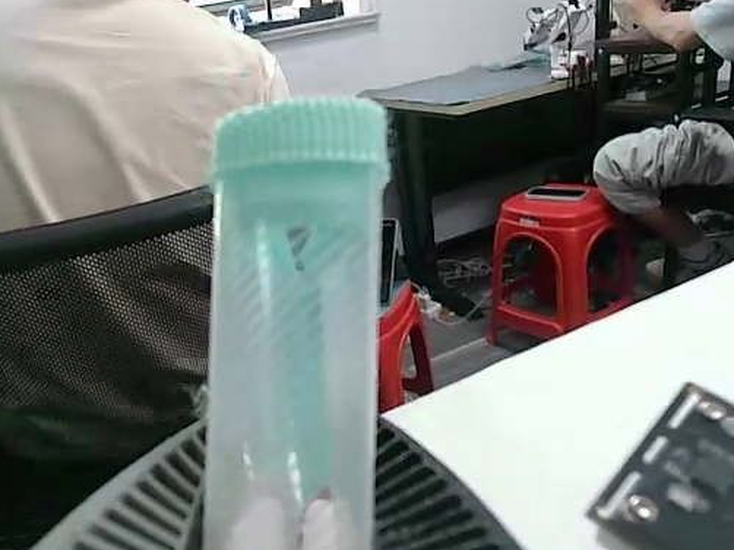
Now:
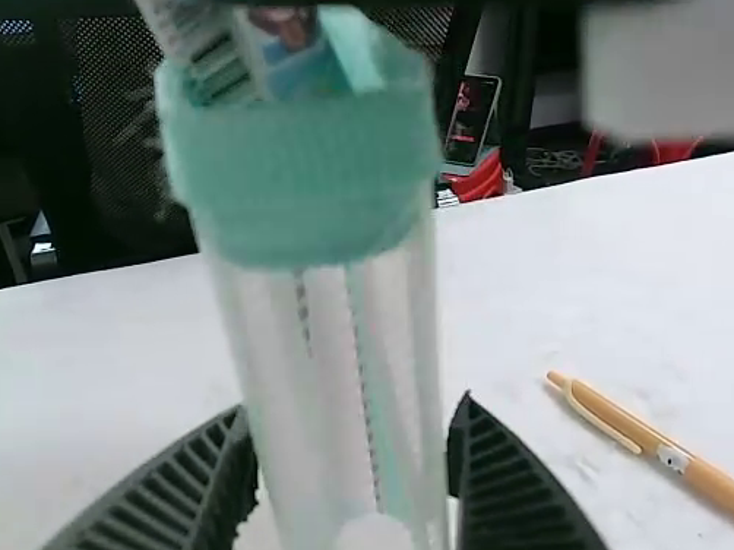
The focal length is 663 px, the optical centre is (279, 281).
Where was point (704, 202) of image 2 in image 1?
[607, 395]
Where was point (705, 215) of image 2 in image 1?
[613, 413]
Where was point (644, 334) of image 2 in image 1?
out of view
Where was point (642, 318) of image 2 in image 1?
out of view
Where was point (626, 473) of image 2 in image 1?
out of view
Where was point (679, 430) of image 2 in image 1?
out of view
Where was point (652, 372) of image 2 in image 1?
out of view
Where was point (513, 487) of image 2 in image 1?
on the gripper
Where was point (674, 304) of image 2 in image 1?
out of view
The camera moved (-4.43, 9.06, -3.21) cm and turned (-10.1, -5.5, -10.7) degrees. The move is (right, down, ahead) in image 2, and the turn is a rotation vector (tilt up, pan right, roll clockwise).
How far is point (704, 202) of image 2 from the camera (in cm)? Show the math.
Match in image 1: (607, 395)
Lens distortion: small
Without the rotation = (607, 395) rotated by (10.1, 5.5, 10.7) degrees = (664, 347)
Parallax in y = 347 - 202 = 145 px
Pixels from centre = 347 - 281 = 66 px
Depth = (focal length * move down - pixels from centre * move ahead) / parallax = (663 * 9.06 - 66 * (-3.21)) / 145 = (6006.78 - (-211.86)) / 145 = 6218.64 / 145 = 42.9 cm
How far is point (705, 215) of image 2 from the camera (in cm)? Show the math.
Match in image 1: (613, 413)
Lens distortion: small
Without the rotation = (613, 413) rotated by (10.1, 5.5, 10.7) degrees = (665, 366)
Parallax in y = 366 - 215 = 151 px
Pixels from centre = 366 - 281 = 85 px
Depth = (focal length * move down - pixels from centre * move ahead) / parallax = (663 * 9.06 - 85 * (-3.21)) / 151 = (6006.78 - (-272.85)) / 151 = 6279.63 / 151 = 41.6 cm
